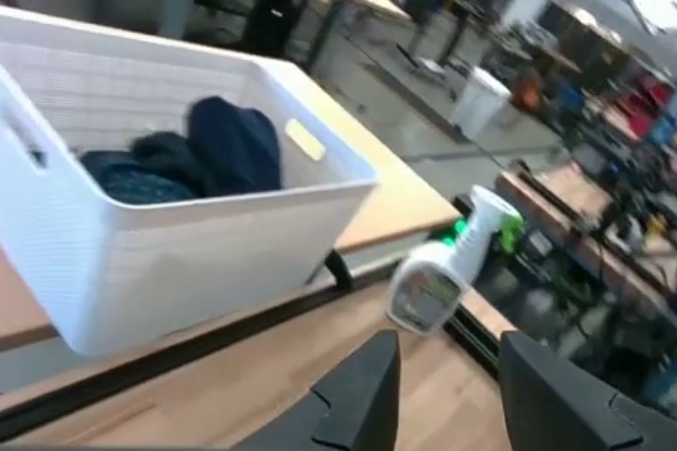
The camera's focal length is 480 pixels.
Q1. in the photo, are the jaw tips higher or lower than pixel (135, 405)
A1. Higher.

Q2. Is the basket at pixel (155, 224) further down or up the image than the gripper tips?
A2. Up.

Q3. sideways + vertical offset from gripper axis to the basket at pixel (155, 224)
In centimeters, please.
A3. Left 22.3 cm; down 4.2 cm.

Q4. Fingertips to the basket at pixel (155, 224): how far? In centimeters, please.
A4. 36.9 cm.

